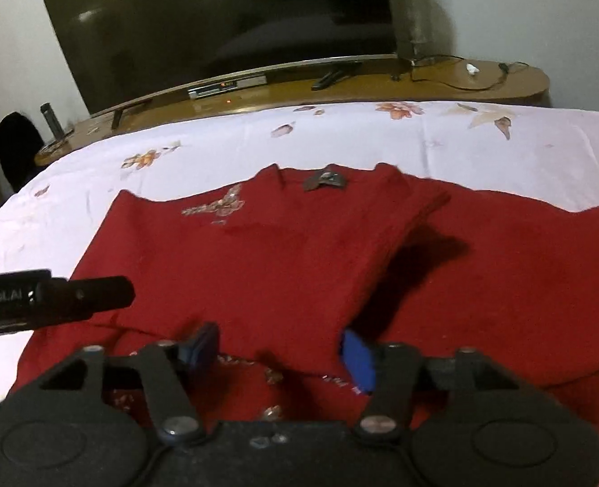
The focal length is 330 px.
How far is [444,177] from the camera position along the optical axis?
1.038 ft

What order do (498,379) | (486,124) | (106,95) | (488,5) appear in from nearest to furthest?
(498,379)
(486,124)
(488,5)
(106,95)

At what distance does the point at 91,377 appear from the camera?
0.215 ft

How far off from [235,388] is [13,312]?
0.131 m

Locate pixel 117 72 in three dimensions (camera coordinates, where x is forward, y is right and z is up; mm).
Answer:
(996, -671, 648)

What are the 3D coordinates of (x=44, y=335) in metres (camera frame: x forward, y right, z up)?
(0.231, -0.231, -0.083)

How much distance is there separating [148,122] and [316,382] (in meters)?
1.096

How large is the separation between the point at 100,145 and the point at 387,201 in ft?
2.081

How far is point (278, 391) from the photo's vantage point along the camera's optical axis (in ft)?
0.583

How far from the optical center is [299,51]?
85.0cm

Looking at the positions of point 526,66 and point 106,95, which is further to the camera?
point 106,95

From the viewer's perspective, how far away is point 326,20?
2.502 ft

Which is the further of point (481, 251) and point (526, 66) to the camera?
point (526, 66)

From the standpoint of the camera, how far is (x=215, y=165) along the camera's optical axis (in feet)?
1.382

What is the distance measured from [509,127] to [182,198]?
42.9 cm

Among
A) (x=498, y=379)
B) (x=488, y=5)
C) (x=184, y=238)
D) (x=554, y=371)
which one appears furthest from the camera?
(x=488, y=5)

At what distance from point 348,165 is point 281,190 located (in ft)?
0.282

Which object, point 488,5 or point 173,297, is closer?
point 173,297

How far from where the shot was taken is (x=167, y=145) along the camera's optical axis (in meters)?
0.509

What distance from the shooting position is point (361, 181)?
1.048 feet

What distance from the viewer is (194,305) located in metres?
0.223

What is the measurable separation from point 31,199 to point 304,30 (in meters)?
0.801

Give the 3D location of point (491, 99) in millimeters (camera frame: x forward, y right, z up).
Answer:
(655, 464, 345)
